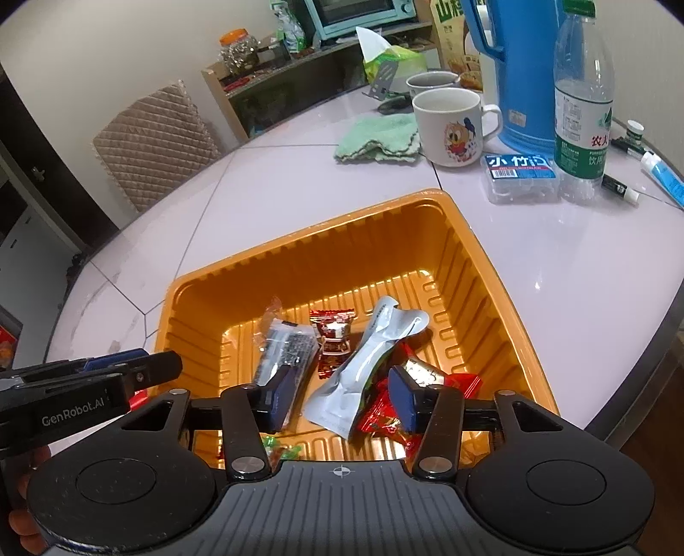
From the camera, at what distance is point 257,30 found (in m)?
0.971

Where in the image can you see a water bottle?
[584, 103]

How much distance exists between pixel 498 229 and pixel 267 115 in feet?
4.277

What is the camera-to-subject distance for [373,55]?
508mm

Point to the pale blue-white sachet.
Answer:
(368, 359)

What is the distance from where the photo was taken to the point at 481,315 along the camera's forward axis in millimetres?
199

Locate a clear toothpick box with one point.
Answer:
(520, 178)

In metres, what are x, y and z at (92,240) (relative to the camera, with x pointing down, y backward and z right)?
(-0.569, -2.490, -2.541)

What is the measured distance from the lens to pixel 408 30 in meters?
0.970

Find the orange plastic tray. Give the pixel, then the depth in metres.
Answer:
[479, 257], 0.201 metres

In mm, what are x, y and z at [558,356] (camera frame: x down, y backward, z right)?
(48, -208, 171)

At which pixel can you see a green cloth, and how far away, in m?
(376, 139), 0.392 m

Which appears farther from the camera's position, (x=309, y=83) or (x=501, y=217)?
(x=309, y=83)

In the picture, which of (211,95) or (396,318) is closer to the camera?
(396,318)

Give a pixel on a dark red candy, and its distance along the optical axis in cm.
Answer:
(334, 334), 24.5 cm

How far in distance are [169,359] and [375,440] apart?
152 mm

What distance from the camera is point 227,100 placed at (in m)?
0.861

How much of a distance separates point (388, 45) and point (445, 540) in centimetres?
68.7

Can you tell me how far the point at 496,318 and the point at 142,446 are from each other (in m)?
0.186

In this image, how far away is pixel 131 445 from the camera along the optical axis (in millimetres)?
54

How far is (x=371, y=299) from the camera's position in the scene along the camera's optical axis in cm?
28.7

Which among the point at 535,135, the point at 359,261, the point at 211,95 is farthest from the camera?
the point at 211,95

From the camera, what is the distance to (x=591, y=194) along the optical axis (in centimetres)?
26.9
